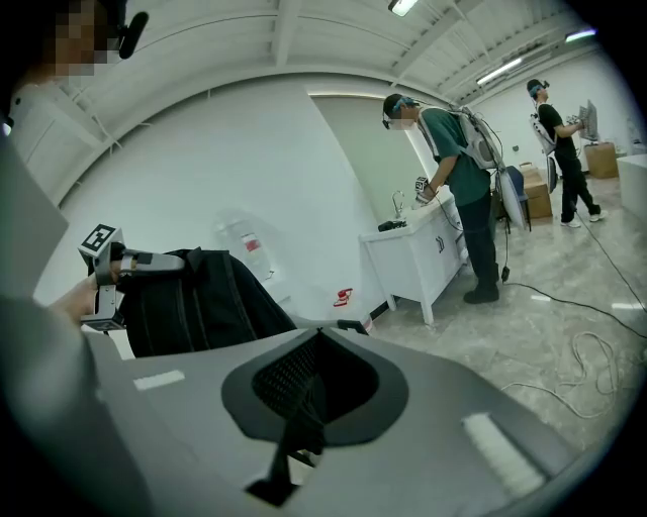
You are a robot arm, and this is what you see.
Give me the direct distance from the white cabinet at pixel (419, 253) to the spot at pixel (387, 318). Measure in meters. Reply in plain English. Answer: Best guess: 0.75 m.
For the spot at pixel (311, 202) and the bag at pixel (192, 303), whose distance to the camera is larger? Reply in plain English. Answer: The spot at pixel (311, 202) is farther.
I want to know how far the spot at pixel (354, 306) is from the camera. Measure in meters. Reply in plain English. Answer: It's roughly 1.09 m from the lens.
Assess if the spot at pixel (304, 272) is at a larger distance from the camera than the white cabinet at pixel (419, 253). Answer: yes
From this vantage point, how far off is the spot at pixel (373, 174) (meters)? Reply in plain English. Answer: The depth is 1.55 m.
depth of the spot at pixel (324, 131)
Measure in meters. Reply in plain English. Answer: The depth is 1.27 m.
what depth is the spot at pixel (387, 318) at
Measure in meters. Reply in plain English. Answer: 1.37 m or so.
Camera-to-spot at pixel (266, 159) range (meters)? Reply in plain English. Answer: 1.10 m from the camera.
